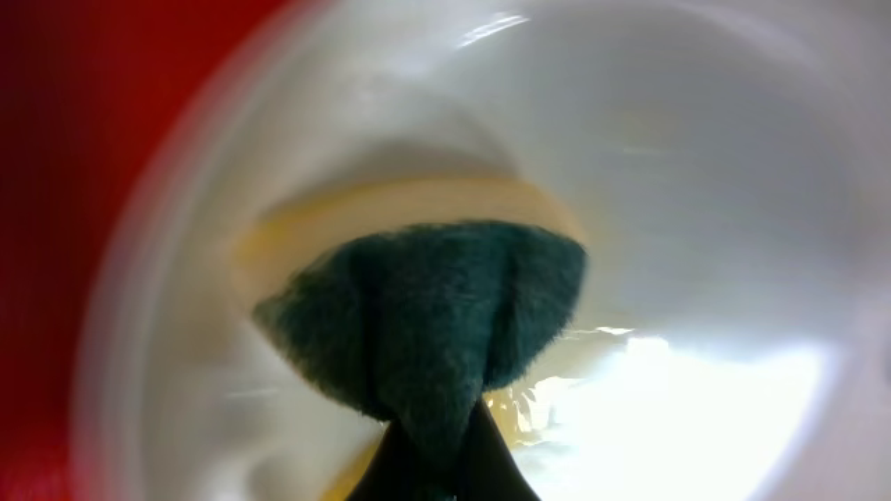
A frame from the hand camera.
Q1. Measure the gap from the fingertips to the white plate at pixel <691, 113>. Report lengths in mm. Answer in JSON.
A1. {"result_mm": 84}

